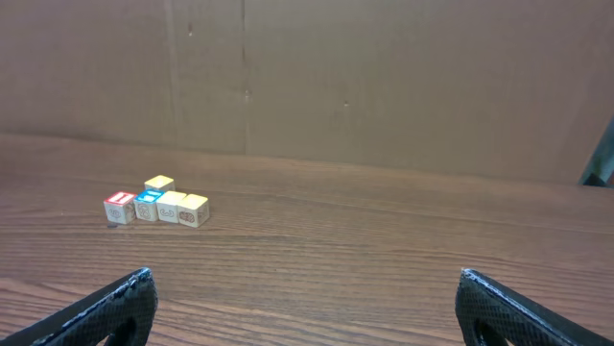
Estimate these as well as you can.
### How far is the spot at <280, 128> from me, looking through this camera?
61.8 cm

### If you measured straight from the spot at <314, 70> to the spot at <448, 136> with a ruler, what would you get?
28.5 cm

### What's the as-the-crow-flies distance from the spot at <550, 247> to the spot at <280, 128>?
47.0 cm

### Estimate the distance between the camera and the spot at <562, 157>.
59.0 cm

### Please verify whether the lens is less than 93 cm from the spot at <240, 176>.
yes

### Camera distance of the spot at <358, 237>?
41.6 cm

